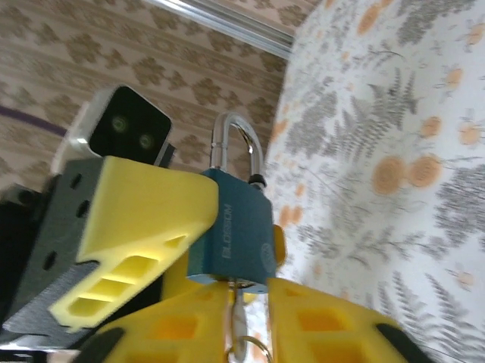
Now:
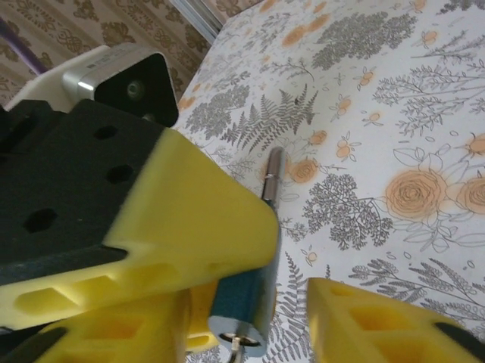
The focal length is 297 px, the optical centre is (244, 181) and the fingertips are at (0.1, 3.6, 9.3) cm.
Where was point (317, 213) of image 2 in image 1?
[456, 221]
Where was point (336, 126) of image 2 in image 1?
[450, 107]
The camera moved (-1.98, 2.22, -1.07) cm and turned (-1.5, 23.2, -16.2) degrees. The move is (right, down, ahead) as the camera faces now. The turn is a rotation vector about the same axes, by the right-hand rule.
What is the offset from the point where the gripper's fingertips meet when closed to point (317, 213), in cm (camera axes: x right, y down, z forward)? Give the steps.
Same point in image 1: (456, 221)
Lens distortion: small
With the camera's turn undone = (456, 221) rotated by (1.5, -23.2, 16.2) degrees = (295, 240)
Parallax in y = 240 - 213 = 27 px
Pixels from centre = 240 - 181 = 59 px
Depth = (focal length · move down - pixels from centre · move ahead) / parallax = (297 · 2.22 - 59 · (-1.07)) / 27 = (659.34 - (-63.13)) / 27 = 722.47 / 27 = 26.8 cm
Right of the camera = (x - centre x) · depth / focal length = (317 - 244) · 26.8 / 297 = 6.6 cm
Down from the camera = (y - centre y) · depth / focal length = (213 - 181) · 26.8 / 297 = 2.9 cm
From the fingertips = (right, down, depth) - fingertips = (6.6, 2.9, 26.8) - (0.1, 3.6, 9.3) = (6.5, -0.7, 17.5) cm
Between the fingers? no
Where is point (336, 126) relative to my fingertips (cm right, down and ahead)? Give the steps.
Same point in image 1: (450, 107)
Lens distortion: small
With the camera's turn undone = (450, 107) rotated by (1.5, -23.2, 16.2) degrees = (317, 147)
Parallax in y = 147 - 126 = 21 px
Pixels from centre = 147 - 181 = -34 px
Depth = (focal length · move down - pixels from centre · move ahead) / parallax = (297 · 2.22 - (-34) · (-1.07)) / 21 = (659.34 - 36.38) / 21 = 622.96 / 21 = 29.7 cm
Right of the camera = (x - centre x) · depth / focal length = (336 - 244) · 29.7 / 297 = 9.2 cm
Down from the camera = (y - centre y) · depth / focal length = (126 - 181) · 29.7 / 297 = -5.5 cm
From the fingertips = (right, down, depth) - fingertips = (9.2, -5.5, 29.7) - (0.1, 3.6, 9.3) = (9.1, -9.1, 20.4) cm
Between the fingers? no
